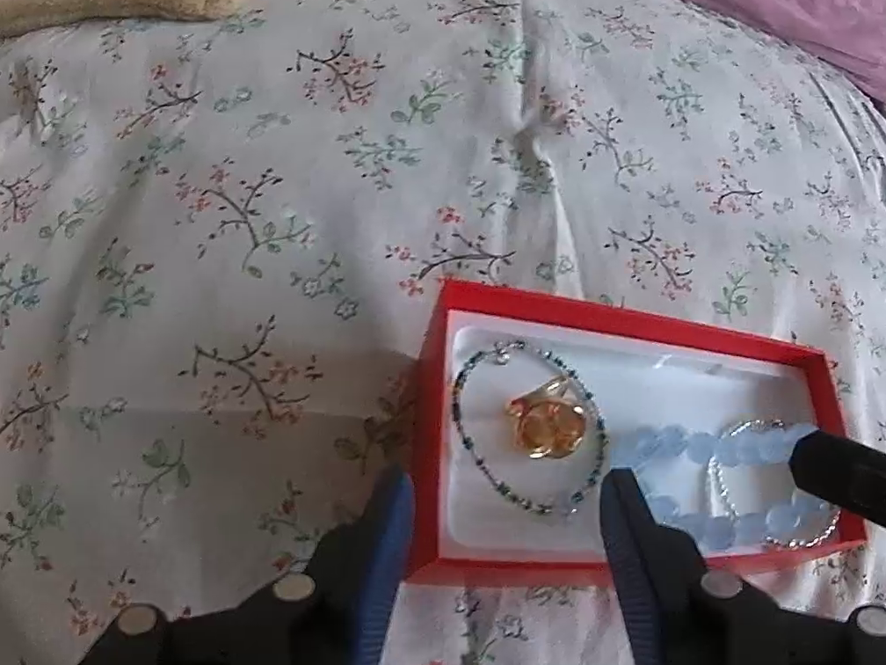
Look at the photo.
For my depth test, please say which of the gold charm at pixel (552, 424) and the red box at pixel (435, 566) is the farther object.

The gold charm.

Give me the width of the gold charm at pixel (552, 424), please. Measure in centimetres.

2.6 centimetres.

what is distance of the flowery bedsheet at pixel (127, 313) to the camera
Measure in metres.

0.193 metres.

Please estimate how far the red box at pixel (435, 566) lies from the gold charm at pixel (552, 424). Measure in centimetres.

6.2 centimetres.

